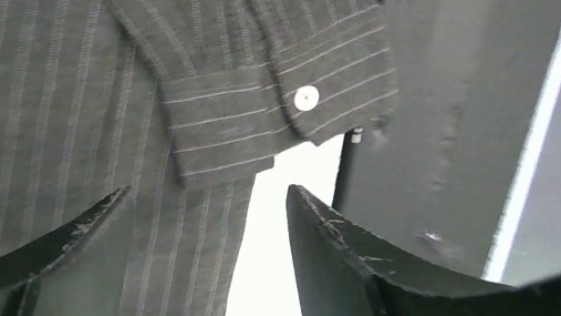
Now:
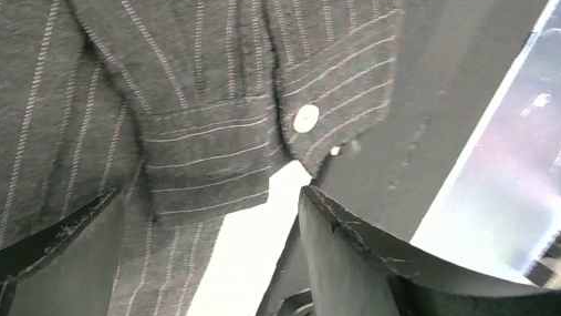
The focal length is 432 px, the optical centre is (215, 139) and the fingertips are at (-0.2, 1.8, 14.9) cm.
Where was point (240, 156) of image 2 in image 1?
[243, 119]
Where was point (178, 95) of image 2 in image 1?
[187, 63]
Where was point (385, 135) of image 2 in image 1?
[411, 128]
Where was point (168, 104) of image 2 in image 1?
[180, 70]
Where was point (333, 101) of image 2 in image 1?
[333, 86]
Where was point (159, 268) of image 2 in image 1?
[193, 226]
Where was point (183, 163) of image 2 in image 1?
[196, 122]
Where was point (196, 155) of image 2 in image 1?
[207, 116]
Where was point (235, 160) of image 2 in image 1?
[238, 122]
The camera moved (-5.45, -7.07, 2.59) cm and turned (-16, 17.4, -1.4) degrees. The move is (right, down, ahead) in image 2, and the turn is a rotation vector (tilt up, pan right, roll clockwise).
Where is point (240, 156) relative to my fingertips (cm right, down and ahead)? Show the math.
Match in image 1: (243, 119)
Lens distortion: small
With the camera's turn undone = (243, 119) rotated by (16, -17.4, 1.4) degrees = (109, -11)
Disparity in y = -11 - 156 = -167 px
Pixels from centre = -11 - 139 = -150 px
Depth = (focal length * move down - pixels from centre * move ahead) / disparity = (432 * (-7.07) - (-150) * 2.59) / (-167) = (-3054.24 - (-388.5)) / (-167) = -2665.74 / (-167) = 16.0 cm
Right of the camera = (x - centre x) * depth / focal length = (240 - 215) * 16.0 / 432 = 0.9 cm
Down from the camera = (y - centre y) * depth / focal length = (156 - 139) * 16.0 / 432 = 0.6 cm
Offset = (right, down, depth) - fingertips = (0.9, 0.6, 16.0) - (-0.2, 1.8, 14.9) = (1.1, -1.2, 1.1) cm
If I closed now, would that point be between the fingertips? maybe
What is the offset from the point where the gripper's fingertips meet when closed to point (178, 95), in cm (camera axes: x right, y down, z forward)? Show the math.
Match in image 1: (187, 63)
Lens distortion: small
With the camera's turn undone = (187, 63) rotated by (16, -17.4, 1.4) degrees = (41, -86)
Disparity in y = -86 - 95 = -181 px
Pixels from centre = -86 - 139 = -225 px
Depth = (focal length * move down - pixels from centre * move ahead) / disparity = (432 * (-7.07) - (-225) * 2.59) / (-181) = (-3054.24 - (-582.75)) / (-181) = -2471.49 / (-181) = 13.7 cm
Right of the camera = (x - centre x) * depth / focal length = (178 - 215) * 13.7 / 432 = -1.2 cm
Down from the camera = (y - centre y) * depth / focal length = (95 - 139) * 13.7 / 432 = -1.4 cm
Offset = (right, down, depth) - fingertips = (-1.2, -1.4, 13.7) - (-0.2, 1.8, 14.9) = (-1.0, -3.2, -1.2) cm
If I closed now, would that point be between the fingertips? no
